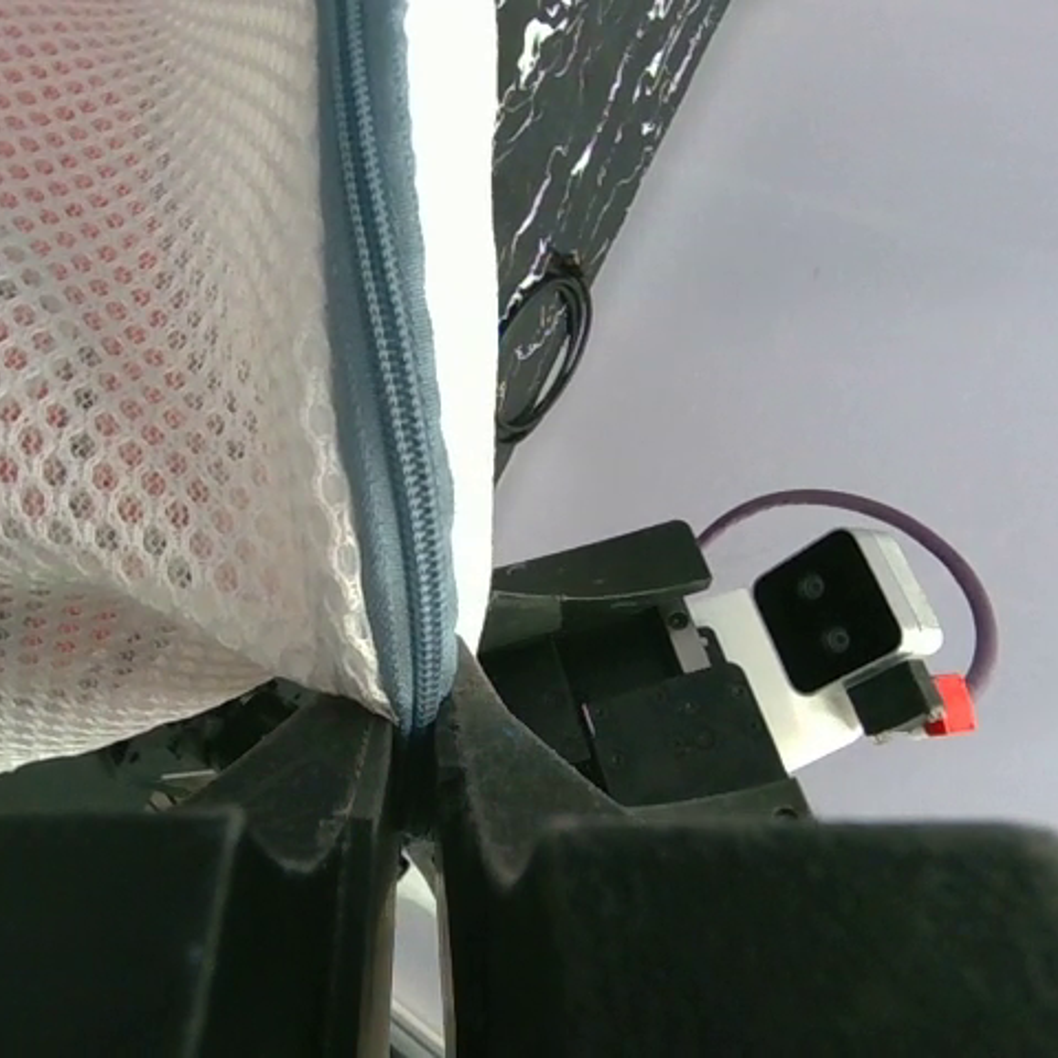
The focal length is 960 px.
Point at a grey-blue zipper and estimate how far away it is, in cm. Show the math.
Location: (384, 329)
Opposite edges: (339, 367), (431, 359)
Apparent size = sqrt((431 - 339)^2 + (367 - 359)^2) = 92 px
Physical size ≈ 1.0 cm
Depth = focal length * physical size / apparent size = 960 * 1.0 / 92 = 10.4 cm
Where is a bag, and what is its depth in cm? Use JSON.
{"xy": [7, 281], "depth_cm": 12.6}
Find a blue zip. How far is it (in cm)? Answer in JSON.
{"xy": [402, 384], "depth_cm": 10.2}
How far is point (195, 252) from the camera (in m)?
0.120
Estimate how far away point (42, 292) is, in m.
0.126
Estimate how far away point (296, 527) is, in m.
0.110
